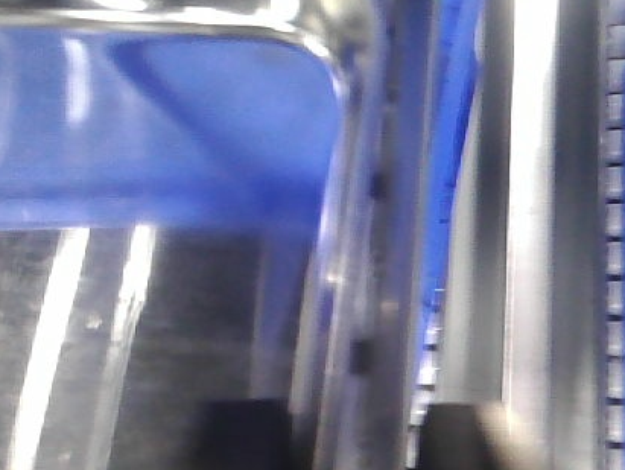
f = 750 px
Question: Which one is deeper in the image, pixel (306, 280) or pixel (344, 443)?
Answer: Pixel (306, 280)

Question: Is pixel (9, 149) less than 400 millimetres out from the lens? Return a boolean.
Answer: True

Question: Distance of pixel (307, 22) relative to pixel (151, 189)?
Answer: 65 millimetres

